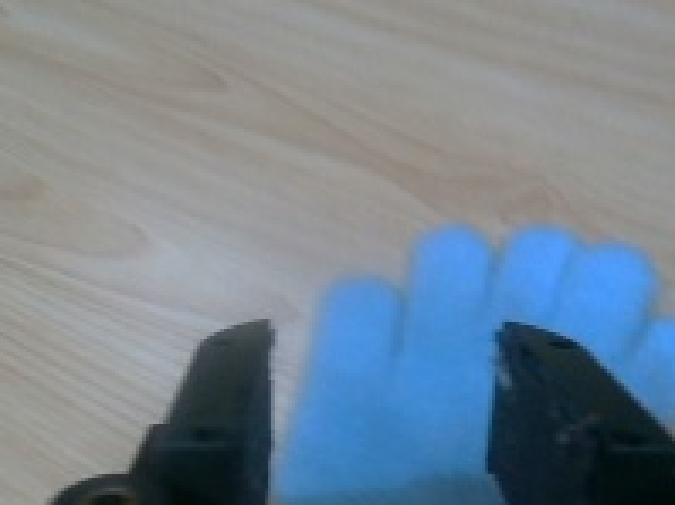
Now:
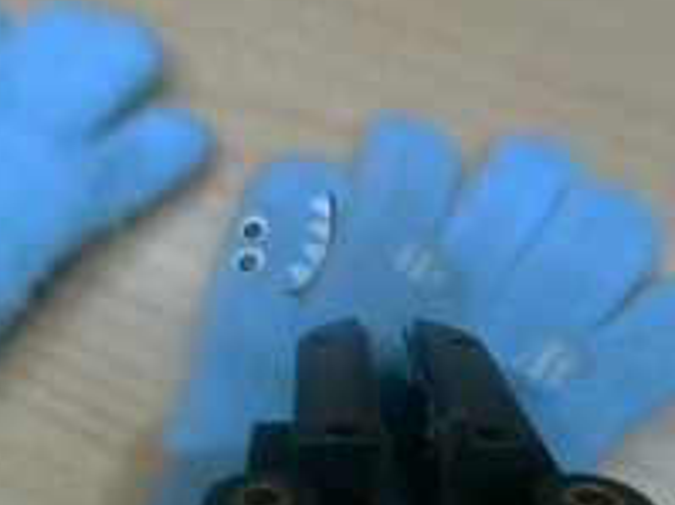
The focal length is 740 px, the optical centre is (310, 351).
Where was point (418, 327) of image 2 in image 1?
moved
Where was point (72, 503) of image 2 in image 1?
out of view
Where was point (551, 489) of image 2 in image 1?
on the gripper
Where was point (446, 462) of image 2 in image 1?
on the gripper
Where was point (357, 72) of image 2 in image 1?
out of view
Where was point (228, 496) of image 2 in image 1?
on the gripper
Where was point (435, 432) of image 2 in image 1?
on the gripper
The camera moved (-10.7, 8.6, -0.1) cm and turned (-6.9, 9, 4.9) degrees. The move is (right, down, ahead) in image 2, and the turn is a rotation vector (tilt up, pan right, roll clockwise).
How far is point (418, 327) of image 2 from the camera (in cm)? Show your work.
In image 1: it moved, so can't triangulate
Estimated depth ≈ 10.1 cm
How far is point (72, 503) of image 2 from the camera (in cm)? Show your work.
In image 1: out of view, so can't triangulate
Estimated depth ≈ 12.5 cm
